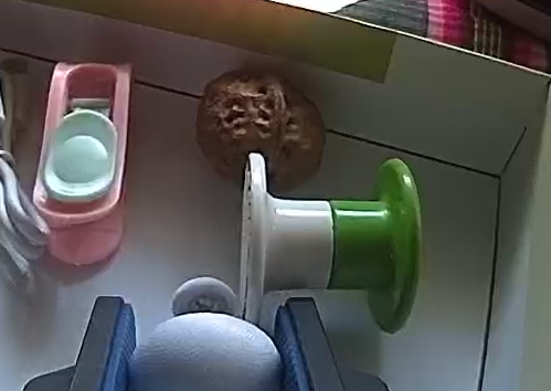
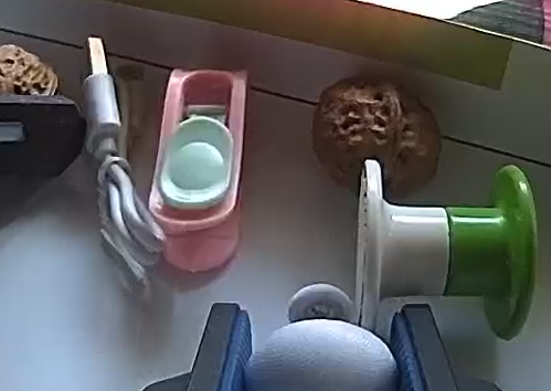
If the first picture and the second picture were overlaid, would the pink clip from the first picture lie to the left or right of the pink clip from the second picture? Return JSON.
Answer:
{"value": "left"}
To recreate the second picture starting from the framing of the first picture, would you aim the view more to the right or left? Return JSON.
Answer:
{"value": "left"}
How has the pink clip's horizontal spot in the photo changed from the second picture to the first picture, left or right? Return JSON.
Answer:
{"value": "left"}
